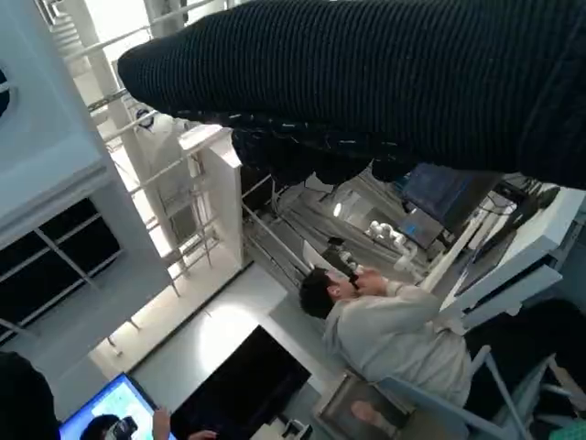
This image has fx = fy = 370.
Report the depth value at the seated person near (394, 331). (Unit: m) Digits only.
1.265
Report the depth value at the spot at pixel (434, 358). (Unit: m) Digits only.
1.271
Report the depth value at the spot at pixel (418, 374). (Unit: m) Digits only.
1.265
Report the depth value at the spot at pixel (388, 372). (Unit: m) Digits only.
1.276
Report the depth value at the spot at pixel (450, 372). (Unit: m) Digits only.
1.256
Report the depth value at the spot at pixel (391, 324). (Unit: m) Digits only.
1.255
